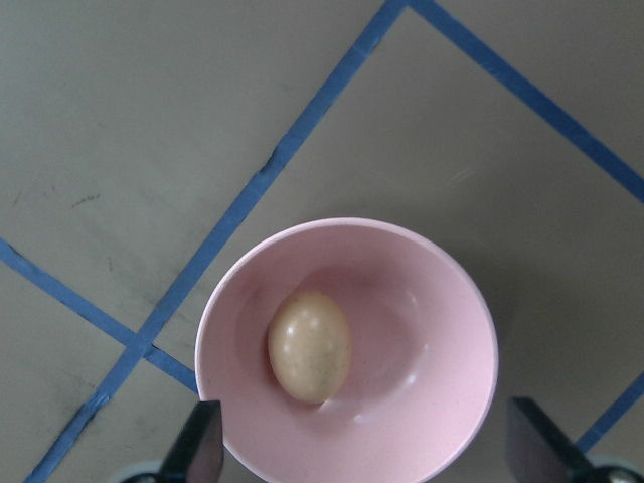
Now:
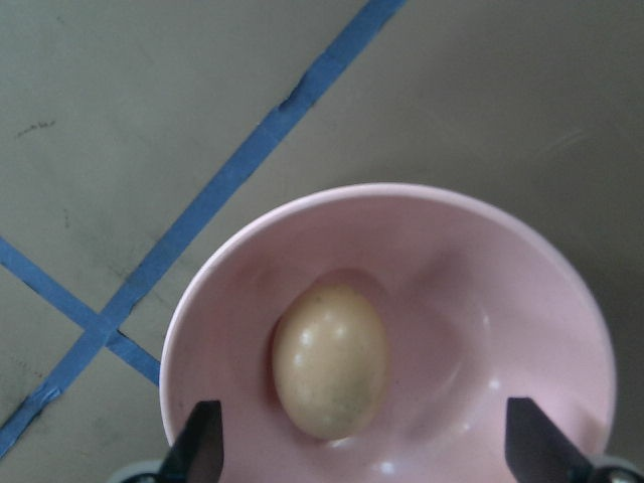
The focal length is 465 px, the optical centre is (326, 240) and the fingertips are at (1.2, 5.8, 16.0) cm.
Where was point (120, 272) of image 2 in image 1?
[152, 299]
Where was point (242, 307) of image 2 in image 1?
[244, 313]
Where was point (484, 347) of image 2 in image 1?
[417, 324]
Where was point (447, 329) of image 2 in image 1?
[391, 314]
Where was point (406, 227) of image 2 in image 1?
[353, 246]
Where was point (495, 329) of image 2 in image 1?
[422, 312]
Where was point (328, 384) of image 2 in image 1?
[308, 362]
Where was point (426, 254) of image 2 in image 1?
[369, 262]
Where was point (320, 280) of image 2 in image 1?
[298, 288]
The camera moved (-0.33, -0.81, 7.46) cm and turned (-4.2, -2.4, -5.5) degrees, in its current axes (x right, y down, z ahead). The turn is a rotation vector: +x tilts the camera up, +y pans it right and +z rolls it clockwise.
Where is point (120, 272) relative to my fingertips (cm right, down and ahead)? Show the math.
Same point in image 1: (152, 299)
Lens distortion: small
With the camera's turn undone = (152, 299) rotated by (4.2, 2.4, 5.5) degrees = (172, 248)
Shift in x = 172 - 120 = 52 px
Pixels from centre = 172 - 326 = -154 px
Depth = (focal length × move right - pixels from centre × move ahead) / shift = (465 × (-0.33) - (-154) × 7.46) / 52 = (-153.45 - (-1148.84)) / 52 = 995.39 / 52 = 19.1 cm
Right of the camera = (x - centre x) × depth / focal length = (120 - 326) × 19.1 / 465 = -8.5 cm
Down from the camera = (y - centre y) × depth / focal length = (272 - 240) × 19.1 / 465 = 1.3 cm
From the fingertips = (right, down, depth) - fingertips = (-8.5, 1.3, 19.1) - (1.2, 5.8, 16.0) = (-9.7, -4.5, 3.1) cm
Between the fingers? no
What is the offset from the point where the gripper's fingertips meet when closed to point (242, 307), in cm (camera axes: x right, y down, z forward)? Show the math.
Same point in image 1: (244, 313)
Lens distortion: small
With the camera's turn undone = (244, 313) rotated by (4.2, 2.4, 5.5) degrees = (260, 271)
Shift in y = 271 - 307 = -36 px
Pixels from centre = 271 - 240 = 31 px
Depth = (focal length × move down - pixels from centre × move ahead) / shift = (465 × (-0.81) - 31 × 7.46) / (-36) = (-376.65 - 231.26) / (-36) = -607.91 / (-36) = 16.9 cm
Right of the camera = (x - centre x) × depth / focal length = (242 - 326) × 16.9 / 465 = -3.1 cm
Down from the camera = (y - centre y) × depth / focal length = (307 - 240) × 16.9 / 465 = 2.4 cm
From the fingertips = (right, down, depth) - fingertips = (-3.1, 2.4, 16.9) - (1.2, 5.8, 16.0) = (-4.3, -3.4, 0.9) cm
Between the fingers? no
